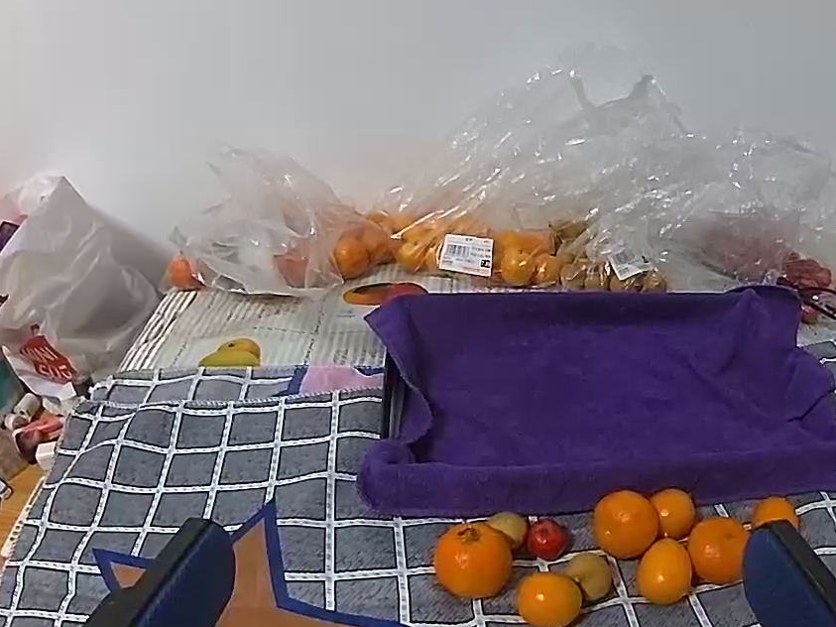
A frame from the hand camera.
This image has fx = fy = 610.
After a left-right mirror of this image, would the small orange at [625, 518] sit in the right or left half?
left

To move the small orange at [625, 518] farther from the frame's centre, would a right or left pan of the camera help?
left

